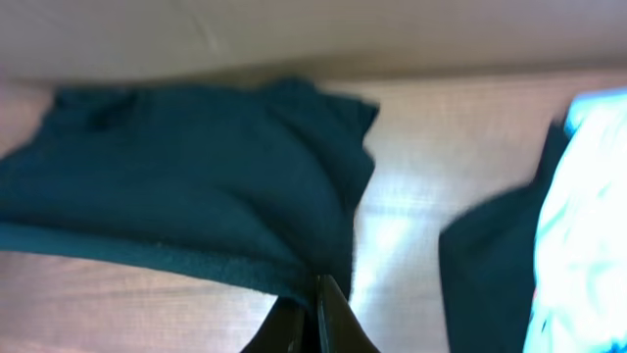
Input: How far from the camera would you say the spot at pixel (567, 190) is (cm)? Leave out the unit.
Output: 31.9
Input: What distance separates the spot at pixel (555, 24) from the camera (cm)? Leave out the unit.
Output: 29.8
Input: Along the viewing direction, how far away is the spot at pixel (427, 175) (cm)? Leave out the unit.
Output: 37.1
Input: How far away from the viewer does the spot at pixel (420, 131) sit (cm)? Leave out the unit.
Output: 38.4
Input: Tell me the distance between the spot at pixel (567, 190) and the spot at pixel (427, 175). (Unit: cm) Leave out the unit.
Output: 13.6
